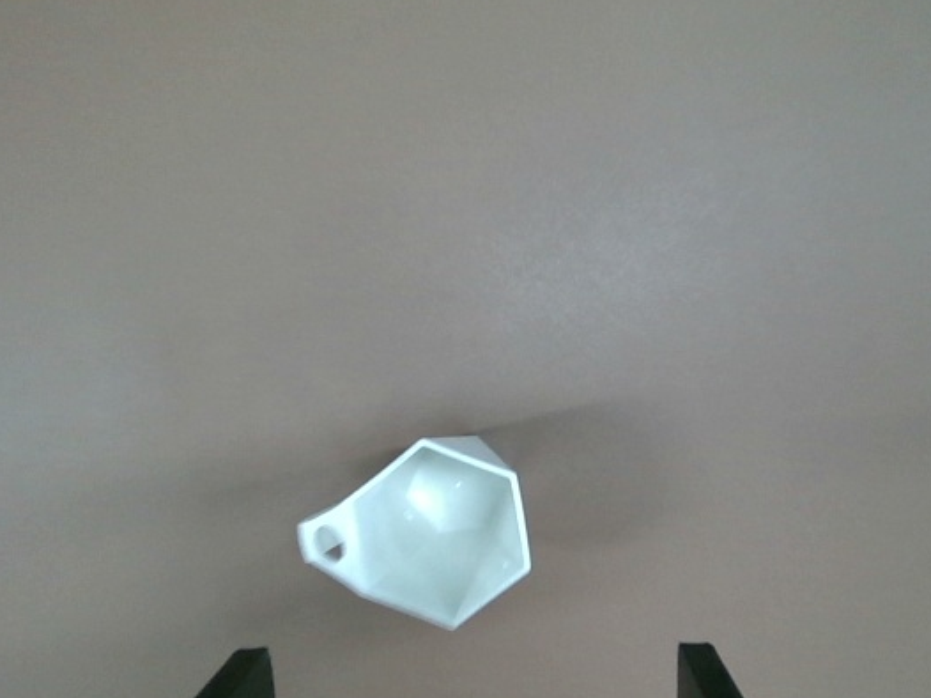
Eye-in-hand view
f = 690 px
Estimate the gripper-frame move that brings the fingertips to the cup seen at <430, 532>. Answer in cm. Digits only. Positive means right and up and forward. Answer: -3.7, -3.4, 21.6
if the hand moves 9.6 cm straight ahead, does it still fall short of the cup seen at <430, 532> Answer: Yes
